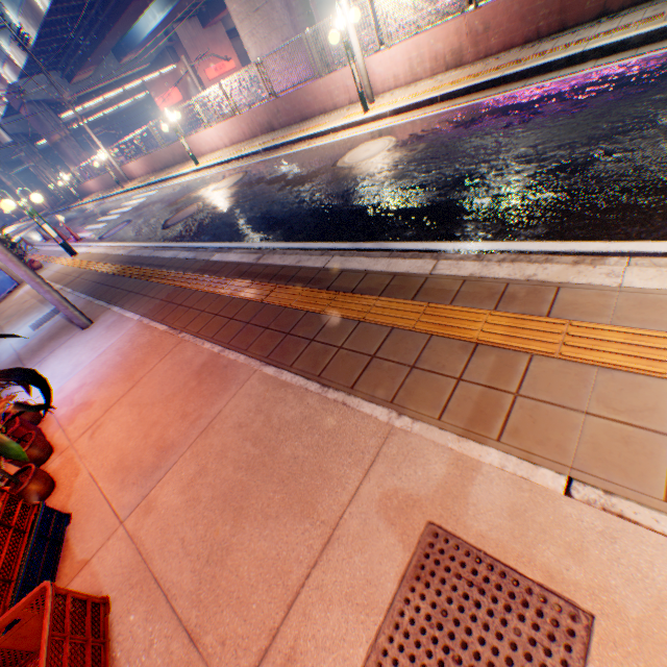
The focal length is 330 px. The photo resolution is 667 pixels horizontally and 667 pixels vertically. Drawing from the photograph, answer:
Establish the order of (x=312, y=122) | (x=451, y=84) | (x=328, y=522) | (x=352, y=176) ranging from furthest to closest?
(x=312, y=122) > (x=451, y=84) > (x=352, y=176) > (x=328, y=522)

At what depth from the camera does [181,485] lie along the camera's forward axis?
2.48 m

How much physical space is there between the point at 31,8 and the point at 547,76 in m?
31.0

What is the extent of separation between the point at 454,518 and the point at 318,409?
1.16m

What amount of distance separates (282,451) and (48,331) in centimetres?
665

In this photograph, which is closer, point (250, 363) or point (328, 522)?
point (328, 522)

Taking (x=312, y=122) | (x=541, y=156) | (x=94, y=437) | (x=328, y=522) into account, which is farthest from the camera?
(x=312, y=122)

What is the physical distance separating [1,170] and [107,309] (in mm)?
54400

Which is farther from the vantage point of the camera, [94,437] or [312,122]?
[312,122]

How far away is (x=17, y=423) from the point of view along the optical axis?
3523mm

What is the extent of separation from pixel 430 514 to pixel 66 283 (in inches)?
419

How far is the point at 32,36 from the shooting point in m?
22.8

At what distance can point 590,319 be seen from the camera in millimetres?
2148

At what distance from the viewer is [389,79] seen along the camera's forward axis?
995 cm

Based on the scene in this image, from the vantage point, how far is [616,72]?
209 inches

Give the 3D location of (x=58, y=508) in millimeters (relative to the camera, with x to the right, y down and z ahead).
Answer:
(-2322, 1476, 2820)

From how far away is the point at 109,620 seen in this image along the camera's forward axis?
1.97 m

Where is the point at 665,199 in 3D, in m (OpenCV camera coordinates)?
(2.92, -1.18, 2.94)

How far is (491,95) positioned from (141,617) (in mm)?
9331

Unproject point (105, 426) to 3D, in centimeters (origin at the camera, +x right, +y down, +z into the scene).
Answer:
(-233, 95, 341)

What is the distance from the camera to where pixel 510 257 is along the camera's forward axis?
3160mm

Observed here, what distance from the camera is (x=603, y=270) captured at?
238 centimetres

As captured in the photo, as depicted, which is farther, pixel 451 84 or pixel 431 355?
pixel 451 84
